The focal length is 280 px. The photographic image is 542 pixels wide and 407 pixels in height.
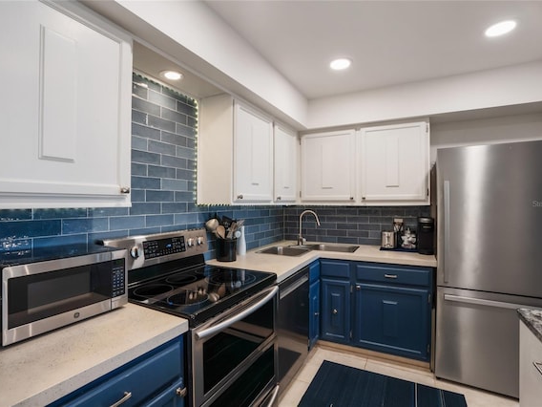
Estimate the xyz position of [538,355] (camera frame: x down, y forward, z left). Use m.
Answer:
(0.53, 1.03, -0.94)

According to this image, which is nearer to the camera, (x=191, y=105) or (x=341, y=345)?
(x=191, y=105)

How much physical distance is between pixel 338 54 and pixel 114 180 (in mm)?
1798

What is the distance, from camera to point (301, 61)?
7.23ft

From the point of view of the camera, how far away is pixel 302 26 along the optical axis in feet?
5.82

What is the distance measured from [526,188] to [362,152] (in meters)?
1.25

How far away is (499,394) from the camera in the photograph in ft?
6.84

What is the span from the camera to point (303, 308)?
226 centimetres

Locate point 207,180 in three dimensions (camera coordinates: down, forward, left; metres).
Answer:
(-0.17, 2.03, 0.46)

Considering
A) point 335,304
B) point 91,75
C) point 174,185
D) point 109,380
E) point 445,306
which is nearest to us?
point 109,380

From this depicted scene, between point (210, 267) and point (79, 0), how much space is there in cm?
154

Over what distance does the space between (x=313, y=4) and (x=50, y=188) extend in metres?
1.58

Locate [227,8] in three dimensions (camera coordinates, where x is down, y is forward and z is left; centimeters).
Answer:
(-109, 157, 24)

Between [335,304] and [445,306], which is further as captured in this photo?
[335,304]

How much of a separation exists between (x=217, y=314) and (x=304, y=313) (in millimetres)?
1203

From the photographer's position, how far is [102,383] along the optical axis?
82 cm

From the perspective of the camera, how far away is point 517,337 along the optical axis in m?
2.02

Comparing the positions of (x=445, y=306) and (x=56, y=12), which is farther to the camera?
(x=445, y=306)

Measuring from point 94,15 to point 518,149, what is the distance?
8.45 ft

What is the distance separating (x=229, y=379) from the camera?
1.33 metres

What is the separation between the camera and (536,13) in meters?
1.68

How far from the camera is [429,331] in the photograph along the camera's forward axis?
2317 mm

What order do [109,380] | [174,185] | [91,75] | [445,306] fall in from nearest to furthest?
[109,380]
[91,75]
[174,185]
[445,306]
